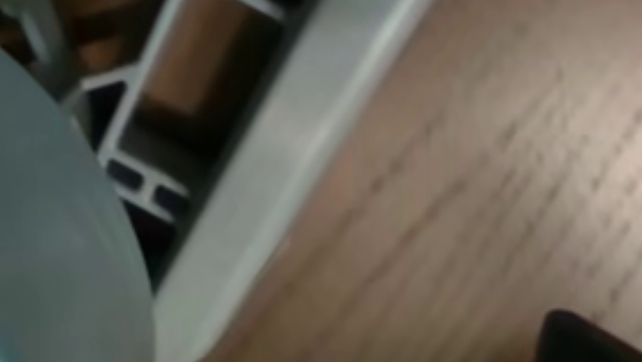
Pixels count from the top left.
closer to viewer the spot at (524, 40) vs the spot at (381, 268) - The spot at (524, 40)
depth at the spot at (191, 216) - 18.0 centimeters
nearest pick (the spot at (409, 107), the spot at (425, 353)) - The spot at (409, 107)
3D distance between the spot at (518, 205) and the spot at (524, 40) - 4.3 centimeters
the spot at (409, 107) distance from the spot at (425, 353) - 7.4 centimeters
the spot at (529, 186) observed depth - 19.7 centimeters
